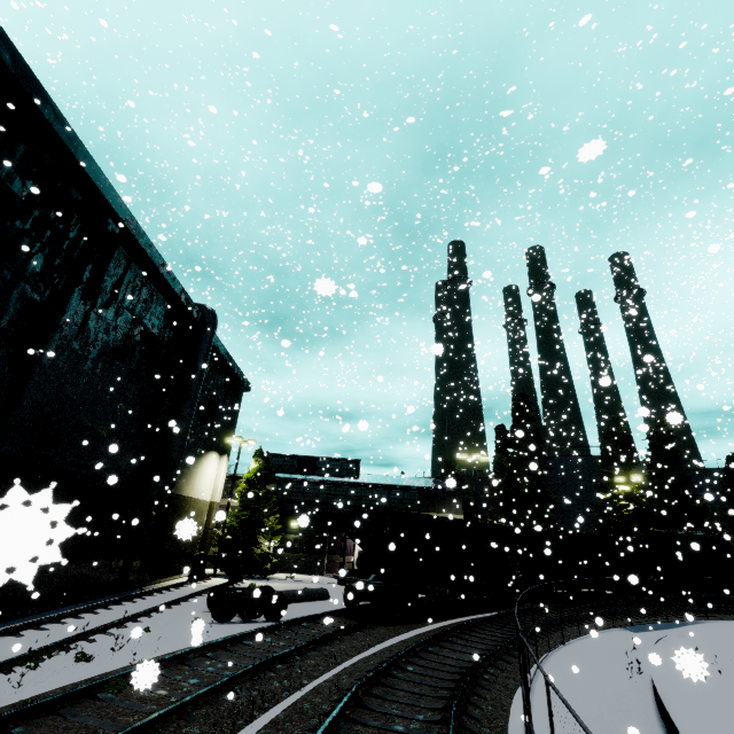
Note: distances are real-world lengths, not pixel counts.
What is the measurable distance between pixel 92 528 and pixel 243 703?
13558 mm

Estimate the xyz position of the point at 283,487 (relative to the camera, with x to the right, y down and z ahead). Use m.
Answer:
(-7.66, 11.15, 33.81)

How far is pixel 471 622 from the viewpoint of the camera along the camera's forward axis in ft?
50.3

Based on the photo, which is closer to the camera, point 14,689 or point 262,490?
point 14,689

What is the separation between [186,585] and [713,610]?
108 feet

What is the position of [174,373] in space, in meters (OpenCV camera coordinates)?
(-12.02, 0.39, 22.97)

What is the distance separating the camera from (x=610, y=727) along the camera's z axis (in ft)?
26.3

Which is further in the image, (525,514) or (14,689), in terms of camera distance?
(525,514)

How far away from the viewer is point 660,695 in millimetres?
9195

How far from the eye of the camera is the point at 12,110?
38.7 ft

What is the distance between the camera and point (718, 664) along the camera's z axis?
1227cm

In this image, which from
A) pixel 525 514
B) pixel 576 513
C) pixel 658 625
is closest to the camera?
pixel 658 625

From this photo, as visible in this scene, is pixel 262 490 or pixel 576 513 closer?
pixel 262 490

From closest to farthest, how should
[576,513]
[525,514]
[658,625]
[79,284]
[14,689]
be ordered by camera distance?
[14,689] < [79,284] < [658,625] < [525,514] < [576,513]

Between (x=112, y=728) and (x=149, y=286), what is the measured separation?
18646mm

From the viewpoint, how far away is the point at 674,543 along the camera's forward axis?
29.1 metres

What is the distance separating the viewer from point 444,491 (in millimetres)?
33938

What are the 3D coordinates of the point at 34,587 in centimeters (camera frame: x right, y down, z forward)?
(-1256, 835, 1388)

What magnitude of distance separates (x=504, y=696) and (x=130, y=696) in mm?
8317

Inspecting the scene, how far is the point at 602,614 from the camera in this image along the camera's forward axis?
764 inches

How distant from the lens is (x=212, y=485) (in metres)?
30.1

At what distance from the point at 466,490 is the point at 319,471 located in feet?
71.3

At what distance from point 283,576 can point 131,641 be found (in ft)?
65.1
